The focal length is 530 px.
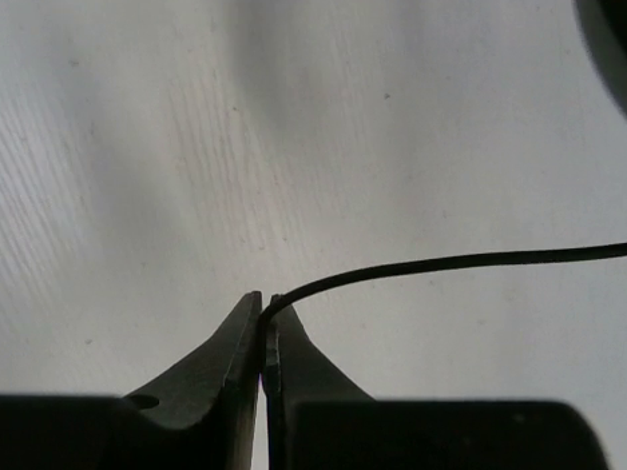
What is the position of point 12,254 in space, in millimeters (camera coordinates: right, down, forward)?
(-138, 9, 232)

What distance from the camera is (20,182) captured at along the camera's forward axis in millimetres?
226

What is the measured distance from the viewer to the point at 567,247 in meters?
0.334

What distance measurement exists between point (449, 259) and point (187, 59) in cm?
18.1

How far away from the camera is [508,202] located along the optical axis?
1.020 feet

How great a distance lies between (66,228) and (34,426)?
0.744 ft

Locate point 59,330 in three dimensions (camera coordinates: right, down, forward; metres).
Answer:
(-0.124, 0.047, 0.247)

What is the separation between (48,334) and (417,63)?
22.8 centimetres

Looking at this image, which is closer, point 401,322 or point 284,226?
point 284,226

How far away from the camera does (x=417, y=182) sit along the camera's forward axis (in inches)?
11.36

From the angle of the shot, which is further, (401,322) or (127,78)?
(401,322)

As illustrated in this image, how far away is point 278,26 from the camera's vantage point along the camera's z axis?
24.5 cm

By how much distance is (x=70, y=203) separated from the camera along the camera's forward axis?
235 mm

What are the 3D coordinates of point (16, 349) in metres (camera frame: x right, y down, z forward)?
(-0.143, 0.055, 0.243)

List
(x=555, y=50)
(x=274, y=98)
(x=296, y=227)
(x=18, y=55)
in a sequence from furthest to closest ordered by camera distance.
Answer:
(x=555, y=50), (x=296, y=227), (x=274, y=98), (x=18, y=55)

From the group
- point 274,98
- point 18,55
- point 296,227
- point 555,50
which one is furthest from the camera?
point 555,50

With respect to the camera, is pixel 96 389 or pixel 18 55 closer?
pixel 18 55

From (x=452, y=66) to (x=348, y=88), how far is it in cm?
5.9

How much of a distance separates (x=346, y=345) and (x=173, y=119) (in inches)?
6.15

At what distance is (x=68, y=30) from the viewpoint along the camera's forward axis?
0.218 m

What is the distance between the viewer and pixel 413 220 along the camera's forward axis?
294 millimetres

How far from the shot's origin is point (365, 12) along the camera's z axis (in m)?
0.256

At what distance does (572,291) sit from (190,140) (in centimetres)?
26.0
